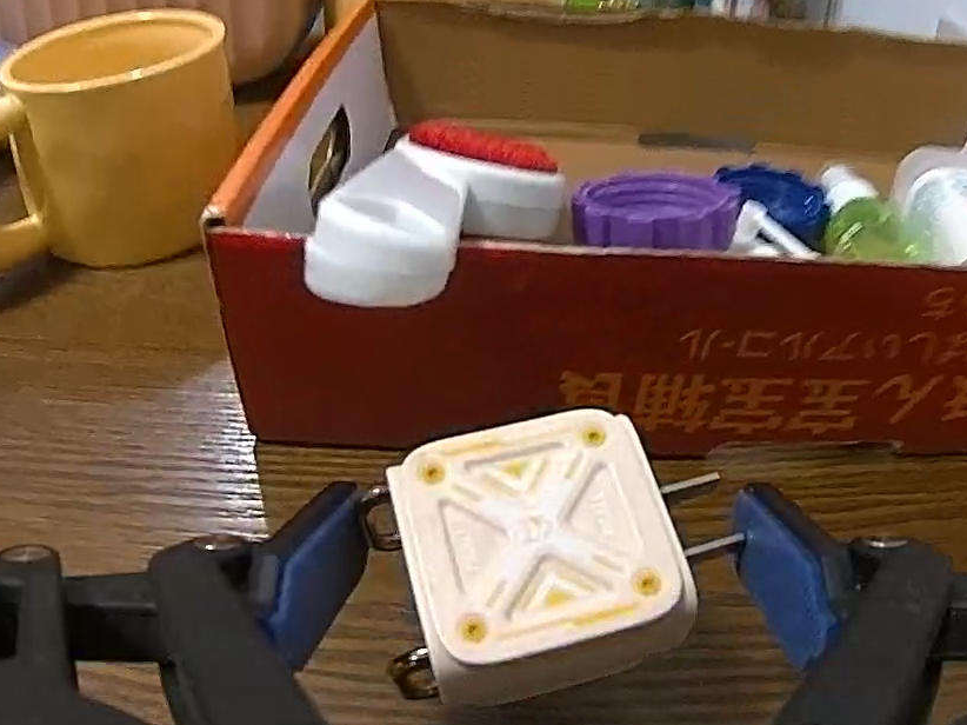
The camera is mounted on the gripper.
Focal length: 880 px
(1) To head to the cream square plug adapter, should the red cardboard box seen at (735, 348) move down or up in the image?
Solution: Down
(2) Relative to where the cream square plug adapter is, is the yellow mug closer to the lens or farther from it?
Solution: Farther
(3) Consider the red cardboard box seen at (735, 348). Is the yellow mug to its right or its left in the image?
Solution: Left
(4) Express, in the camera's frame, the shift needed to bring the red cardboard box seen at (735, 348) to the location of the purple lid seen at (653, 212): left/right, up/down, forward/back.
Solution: Left 16 mm, up 39 mm, forward 51 mm
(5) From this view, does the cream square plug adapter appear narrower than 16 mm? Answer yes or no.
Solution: No
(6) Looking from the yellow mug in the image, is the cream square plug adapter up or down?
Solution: Down
